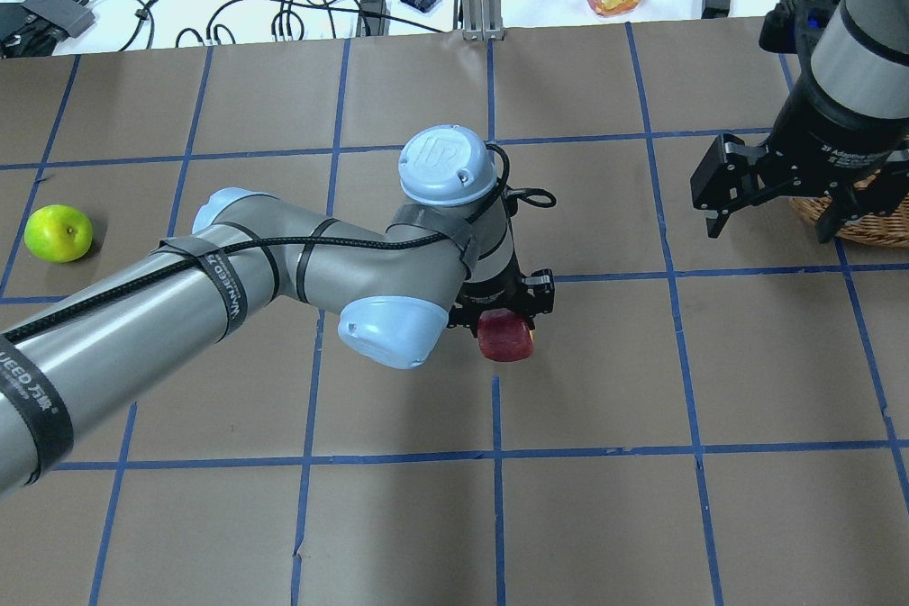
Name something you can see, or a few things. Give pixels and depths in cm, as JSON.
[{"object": "red apple", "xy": [504, 335], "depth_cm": 75.3}, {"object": "green apple", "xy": [58, 234], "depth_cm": 87.5}, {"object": "grey usb hub", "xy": [65, 13], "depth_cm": 122.6}]
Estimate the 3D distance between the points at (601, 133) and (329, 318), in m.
0.498
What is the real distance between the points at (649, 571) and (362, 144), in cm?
72.4
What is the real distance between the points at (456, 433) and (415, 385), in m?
0.084
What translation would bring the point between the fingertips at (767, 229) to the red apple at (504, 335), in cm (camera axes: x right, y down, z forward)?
-21.7, 10.6, 21.4
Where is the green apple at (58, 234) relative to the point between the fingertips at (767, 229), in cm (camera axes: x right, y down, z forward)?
-83.3, -2.6, 33.6
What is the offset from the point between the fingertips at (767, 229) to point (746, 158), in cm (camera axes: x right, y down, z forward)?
-5.3, -4.3, -8.3
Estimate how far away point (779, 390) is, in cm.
79.9
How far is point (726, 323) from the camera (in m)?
0.838
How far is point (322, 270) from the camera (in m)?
0.491
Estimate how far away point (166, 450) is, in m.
0.808
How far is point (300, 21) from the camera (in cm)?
118.3
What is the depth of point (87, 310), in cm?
36.1
